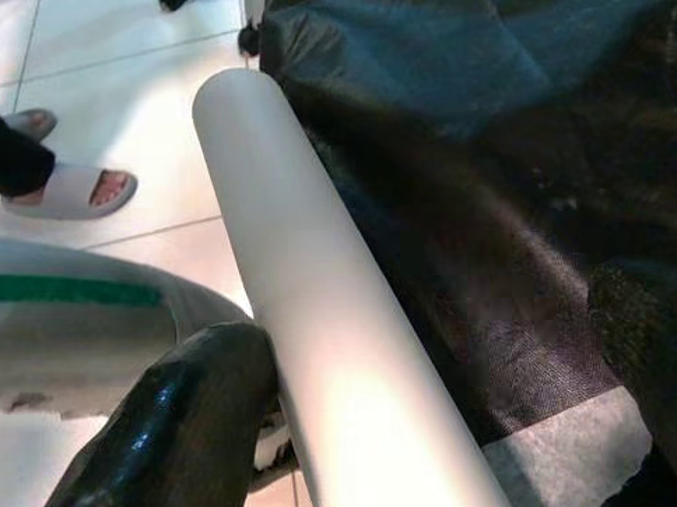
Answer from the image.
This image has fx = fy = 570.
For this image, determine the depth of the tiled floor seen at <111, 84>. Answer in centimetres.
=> 96.5
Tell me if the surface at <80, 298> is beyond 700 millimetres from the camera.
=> no
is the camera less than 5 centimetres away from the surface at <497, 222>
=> no
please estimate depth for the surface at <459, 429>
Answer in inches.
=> 3.5
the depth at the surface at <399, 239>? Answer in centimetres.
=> 13.1
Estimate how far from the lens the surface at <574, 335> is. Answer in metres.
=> 0.109
